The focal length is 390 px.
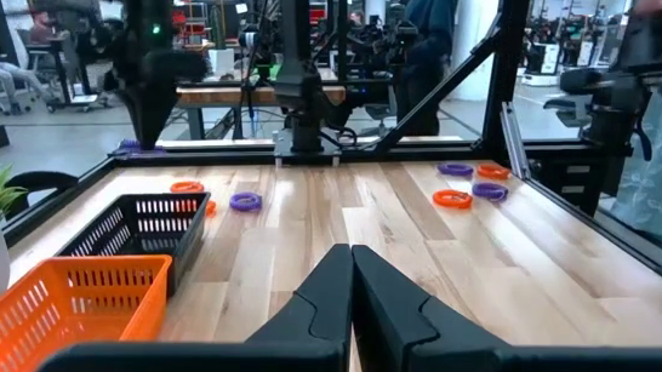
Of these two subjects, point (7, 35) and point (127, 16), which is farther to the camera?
point (7, 35)

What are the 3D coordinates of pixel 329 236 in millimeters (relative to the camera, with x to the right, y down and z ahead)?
(-3, 64, 490)

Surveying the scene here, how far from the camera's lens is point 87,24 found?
393 mm

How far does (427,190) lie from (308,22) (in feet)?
1.127

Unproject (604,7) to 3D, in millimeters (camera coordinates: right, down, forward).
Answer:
(2381, -1552, 3495)

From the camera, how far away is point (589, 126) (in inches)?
33.32

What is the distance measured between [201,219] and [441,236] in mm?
294

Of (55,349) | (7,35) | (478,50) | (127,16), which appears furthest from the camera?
(7,35)

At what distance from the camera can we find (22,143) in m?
2.985

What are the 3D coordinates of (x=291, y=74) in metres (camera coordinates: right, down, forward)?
(-0.069, -0.194, 0.688)

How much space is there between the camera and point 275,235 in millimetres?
493

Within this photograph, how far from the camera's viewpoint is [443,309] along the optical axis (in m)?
0.069

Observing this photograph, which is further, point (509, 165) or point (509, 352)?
point (509, 165)

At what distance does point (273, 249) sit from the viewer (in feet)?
1.513

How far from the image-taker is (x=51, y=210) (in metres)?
0.551

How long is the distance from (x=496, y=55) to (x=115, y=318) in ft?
2.511

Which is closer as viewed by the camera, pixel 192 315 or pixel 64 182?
pixel 192 315

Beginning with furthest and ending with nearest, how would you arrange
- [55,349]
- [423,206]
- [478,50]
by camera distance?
[478,50], [423,206], [55,349]

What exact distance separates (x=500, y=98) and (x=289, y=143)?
17.03 inches

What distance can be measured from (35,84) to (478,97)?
418.8 cm

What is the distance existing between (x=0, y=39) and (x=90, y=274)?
13.754 ft

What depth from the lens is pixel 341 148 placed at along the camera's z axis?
762 millimetres

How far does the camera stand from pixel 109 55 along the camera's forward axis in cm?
39.9
